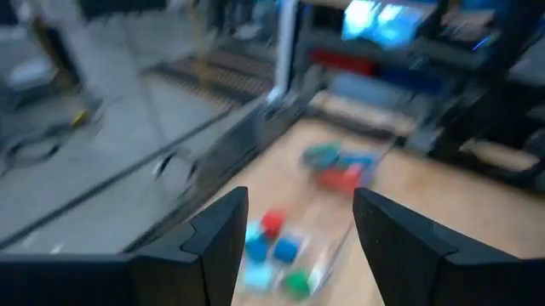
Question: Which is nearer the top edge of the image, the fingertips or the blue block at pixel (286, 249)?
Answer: The fingertips are closer to the top edge than the blue block at pixel (286, 249).

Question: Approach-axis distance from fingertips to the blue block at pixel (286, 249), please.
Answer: Counting only the direction the gripper points, the blue block at pixel (286, 249) is ahead of the jaw tips by 229mm.

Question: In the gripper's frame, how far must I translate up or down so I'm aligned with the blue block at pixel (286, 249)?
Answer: The gripper's vertical error to the blue block at pixel (286, 249), expressed in its own frame, is 205mm down.

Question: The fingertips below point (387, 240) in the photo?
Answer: No.

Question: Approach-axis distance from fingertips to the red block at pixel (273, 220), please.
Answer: Counting only the direction the gripper points, the red block at pixel (273, 220) is ahead of the jaw tips by 273mm.

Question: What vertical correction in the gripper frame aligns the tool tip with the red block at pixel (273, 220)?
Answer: For the arm to point straight at the red block at pixel (273, 220), its up/down shift in the gripper's frame is 186mm down.

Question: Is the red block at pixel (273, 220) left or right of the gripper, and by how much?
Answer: Seen from the wrist camera, the red block at pixel (273, 220) is offset from the fingertips by 12mm left.

